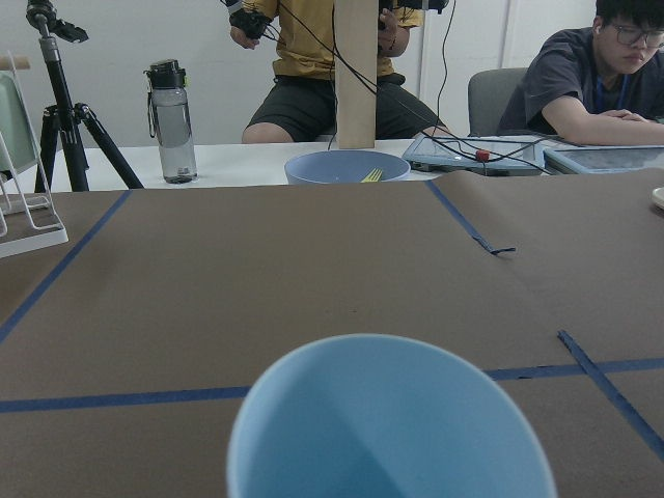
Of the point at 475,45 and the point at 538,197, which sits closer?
the point at 538,197

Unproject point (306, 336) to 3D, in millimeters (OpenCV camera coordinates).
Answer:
(-19, 61, 347)

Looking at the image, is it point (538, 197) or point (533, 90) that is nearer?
point (538, 197)

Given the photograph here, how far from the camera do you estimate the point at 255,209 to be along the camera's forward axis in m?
0.57

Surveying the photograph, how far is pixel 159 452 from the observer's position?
0.26 meters

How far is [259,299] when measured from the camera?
0.39 metres

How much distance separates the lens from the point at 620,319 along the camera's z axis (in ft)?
1.20

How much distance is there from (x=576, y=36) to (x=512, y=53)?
1.16 meters

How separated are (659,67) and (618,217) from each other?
113.1 cm

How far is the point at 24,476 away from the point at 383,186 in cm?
50.7

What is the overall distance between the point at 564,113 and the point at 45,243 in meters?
1.26

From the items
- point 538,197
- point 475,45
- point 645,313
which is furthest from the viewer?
point 475,45

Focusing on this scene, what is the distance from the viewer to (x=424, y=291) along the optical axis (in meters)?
0.40

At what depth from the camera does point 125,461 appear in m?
0.25

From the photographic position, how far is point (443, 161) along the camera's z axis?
102.7cm

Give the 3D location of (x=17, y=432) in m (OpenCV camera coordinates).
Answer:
(-0.177, 0.101, 0.269)

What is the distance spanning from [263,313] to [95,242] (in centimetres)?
23.1

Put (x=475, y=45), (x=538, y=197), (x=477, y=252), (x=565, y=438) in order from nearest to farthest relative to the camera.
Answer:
(x=565, y=438) < (x=477, y=252) < (x=538, y=197) < (x=475, y=45)

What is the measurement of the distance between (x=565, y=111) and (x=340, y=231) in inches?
41.12

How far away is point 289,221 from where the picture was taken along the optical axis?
1.772ft

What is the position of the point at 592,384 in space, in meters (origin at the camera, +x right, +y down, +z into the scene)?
(0.163, 0.083, 0.301)

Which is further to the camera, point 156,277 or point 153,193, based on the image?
point 153,193

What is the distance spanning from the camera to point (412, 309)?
379 millimetres
